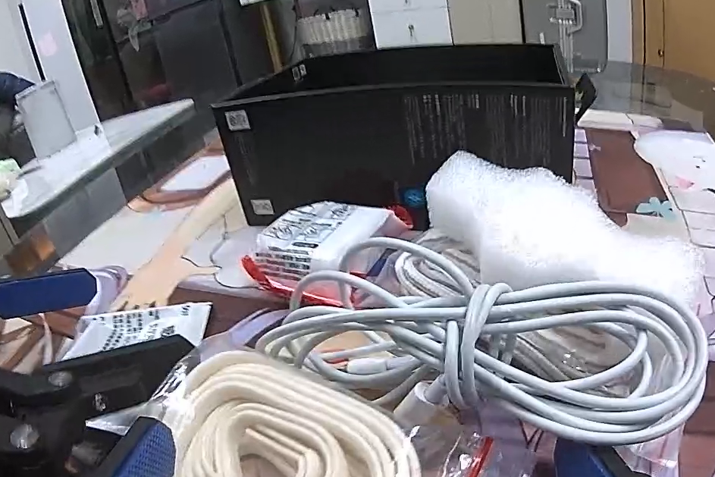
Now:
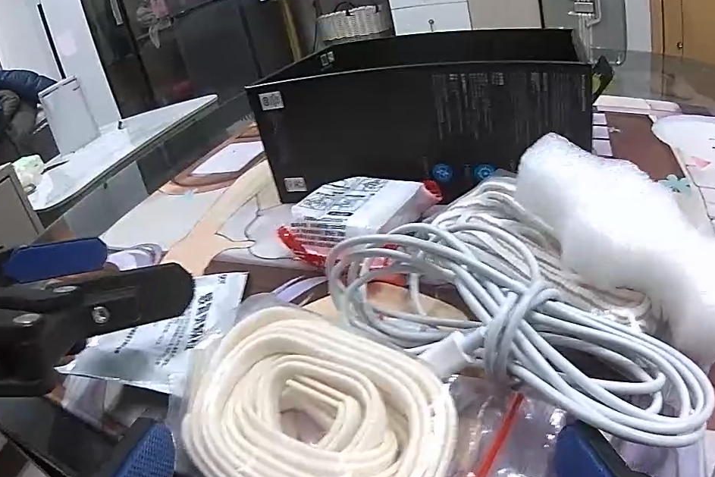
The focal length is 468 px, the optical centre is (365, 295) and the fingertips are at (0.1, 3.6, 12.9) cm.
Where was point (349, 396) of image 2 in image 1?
[309, 449]
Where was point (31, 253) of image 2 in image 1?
[12, 288]
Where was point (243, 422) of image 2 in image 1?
out of view
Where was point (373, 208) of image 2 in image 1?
[340, 238]
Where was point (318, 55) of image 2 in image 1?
[291, 69]
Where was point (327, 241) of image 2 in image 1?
[291, 274]
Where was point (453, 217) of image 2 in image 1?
[419, 253]
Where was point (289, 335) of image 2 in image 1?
[245, 383]
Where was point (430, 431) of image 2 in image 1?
out of view
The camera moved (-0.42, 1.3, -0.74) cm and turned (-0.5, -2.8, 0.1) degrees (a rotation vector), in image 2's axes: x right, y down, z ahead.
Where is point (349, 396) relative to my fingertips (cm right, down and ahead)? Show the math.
Same point in image 1: (309, 449)
Lens distortion: too large to triangulate
Depth by eye ≈ 12.9 cm
Right of the camera = (x - centre x) × depth / focal length = (349 - 365) × 12.9 / 468 = -0.4 cm
Down from the camera = (y - centre y) × depth / focal length = (396 - 295) × 12.9 / 468 = 2.8 cm
From the fingertips = (right, down, depth) - fingertips = (-0.4, 2.8, 12.9) - (0.1, 3.6, 12.9) = (-0.5, -0.8, 0.0) cm
Would closing now pinch that exact spot? yes
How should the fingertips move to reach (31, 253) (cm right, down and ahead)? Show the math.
Same point in image 1: (12, 288)
Lens distortion: too large to triangulate
Depth by eye ≈ 19.6 cm
Right of the camera ≈ -17.3 cm
Down from the camera ≈ -2.2 cm
From the fingertips = (right, down, depth) - fingertips = (-17.3, -2.2, 19.6) - (0.1, 3.6, 12.9) = (-17.4, -5.8, 6.7) cm
Would closing now pinch that exact spot? no
